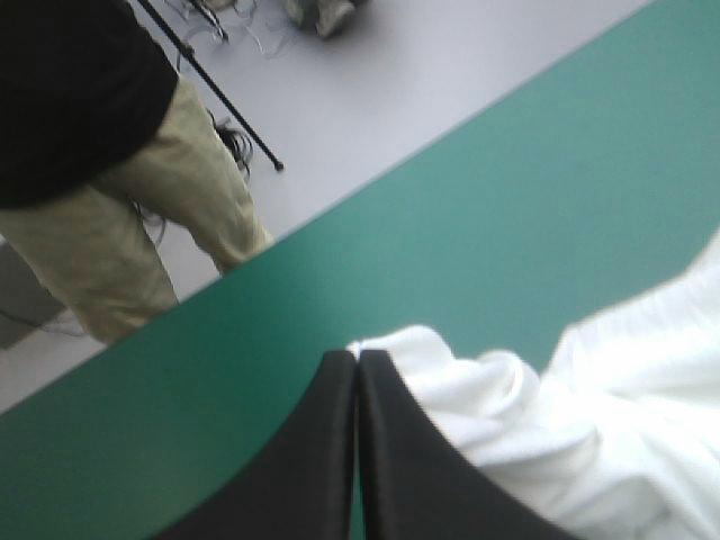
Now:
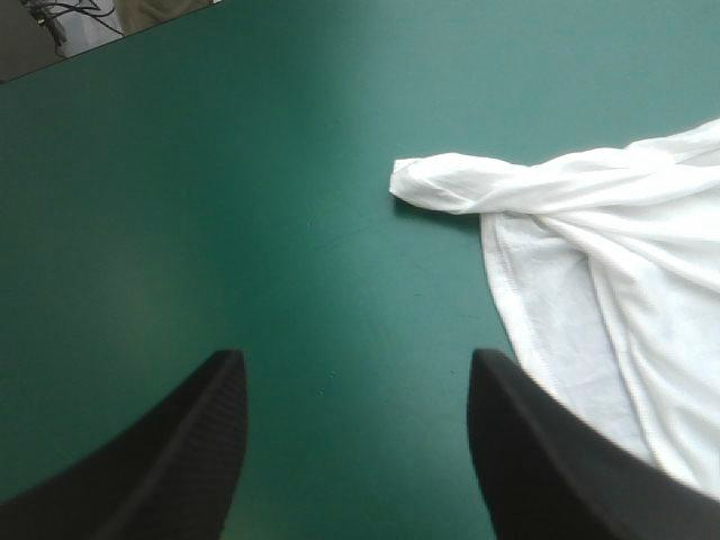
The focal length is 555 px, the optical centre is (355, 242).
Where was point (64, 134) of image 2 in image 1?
[80, 445]
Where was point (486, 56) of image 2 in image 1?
[462, 302]
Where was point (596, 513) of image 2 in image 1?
on the gripper
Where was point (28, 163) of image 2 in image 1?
[49, 483]
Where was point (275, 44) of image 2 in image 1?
[266, 316]
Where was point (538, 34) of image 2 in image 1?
[505, 272]
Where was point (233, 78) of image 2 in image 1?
[232, 358]
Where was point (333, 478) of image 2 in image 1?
out of view
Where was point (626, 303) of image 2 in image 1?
out of view
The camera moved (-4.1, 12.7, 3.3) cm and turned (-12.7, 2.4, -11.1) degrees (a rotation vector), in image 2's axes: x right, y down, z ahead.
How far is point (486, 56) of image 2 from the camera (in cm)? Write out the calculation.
Same point in image 1: (462, 302)
Lens distortion: small
With the camera's turn undone = (462, 302) rotated by (12.7, -2.4, 11.1) degrees = (436, 196)
Parallax in y = 196 - 56 = 140 px
Pixels from centre = 196 - 242 = -46 px
Depth = (focal length * move down - pixels from centre * move ahead) / parallax = (555 * 12.7 - (-46) * 3.3) / 140 = (7048.5 - (-151.8)) / 140 = 7200.3 / 140 = 51.4 cm
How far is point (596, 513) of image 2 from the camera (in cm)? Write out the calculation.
Same point in image 1: it moves with the camera, so can't triangulate
Depth ~ 6.3 cm
